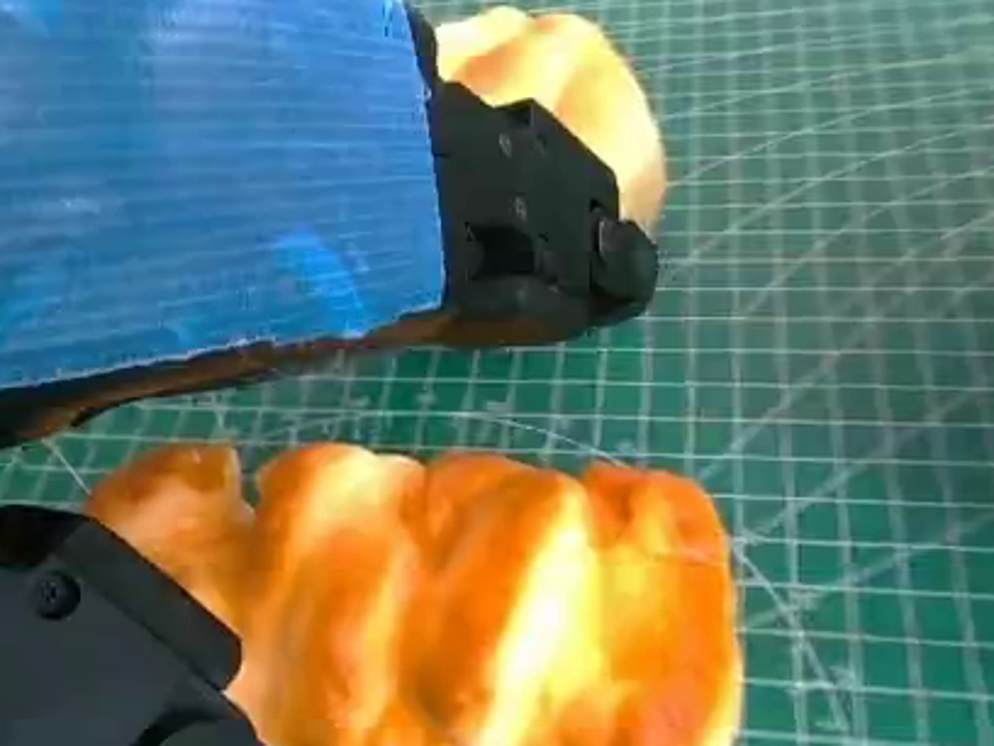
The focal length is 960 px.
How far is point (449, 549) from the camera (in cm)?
14.1
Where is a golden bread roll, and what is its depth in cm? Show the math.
Location: (556, 59)
Edges: (476, 17), (664, 163)
Apparent span = sqrt((664 - 476)**2 + (163 - 17)**2) = 238 px
Physical span ~ 5.4 cm
Depth = focal length * physical span / apparent span = 960 * 5.4 / 238 = 21.8 cm
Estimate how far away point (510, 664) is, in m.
0.129
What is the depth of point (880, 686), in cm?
16.1
